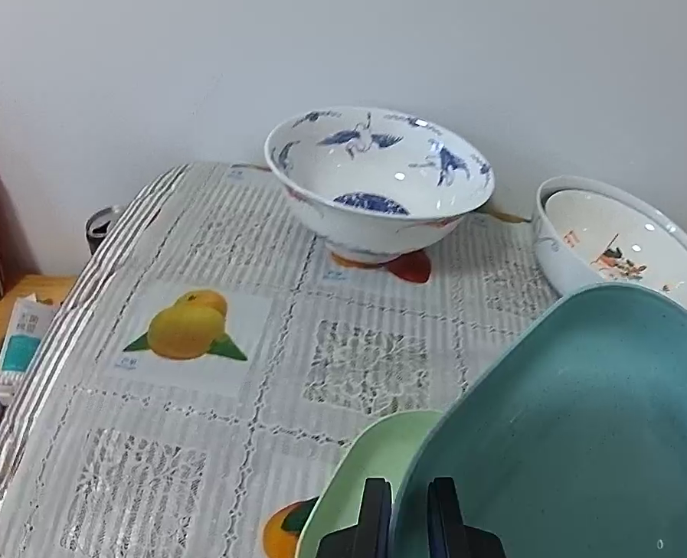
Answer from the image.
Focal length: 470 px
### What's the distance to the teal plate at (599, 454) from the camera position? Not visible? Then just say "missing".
Around 5.0 inches

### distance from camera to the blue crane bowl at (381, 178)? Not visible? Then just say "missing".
Around 17.2 inches

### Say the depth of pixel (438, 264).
Around 15.6 inches

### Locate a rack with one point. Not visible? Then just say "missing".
missing

